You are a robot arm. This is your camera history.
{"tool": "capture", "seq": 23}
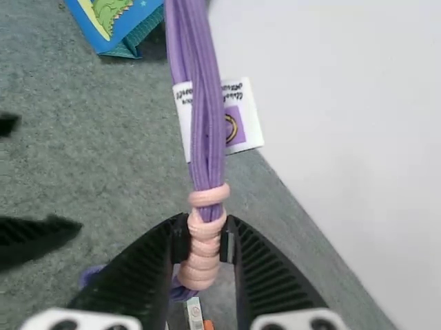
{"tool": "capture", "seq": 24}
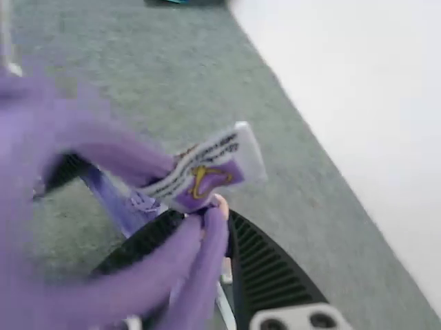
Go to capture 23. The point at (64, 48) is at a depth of 19.6 inches.
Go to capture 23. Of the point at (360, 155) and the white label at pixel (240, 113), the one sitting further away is the point at (360, 155).
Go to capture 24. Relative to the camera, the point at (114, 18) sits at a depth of 19.5 inches.
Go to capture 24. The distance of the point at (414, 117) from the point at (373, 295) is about 10.3 inches.
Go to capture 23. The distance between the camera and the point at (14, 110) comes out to 16.0 inches.
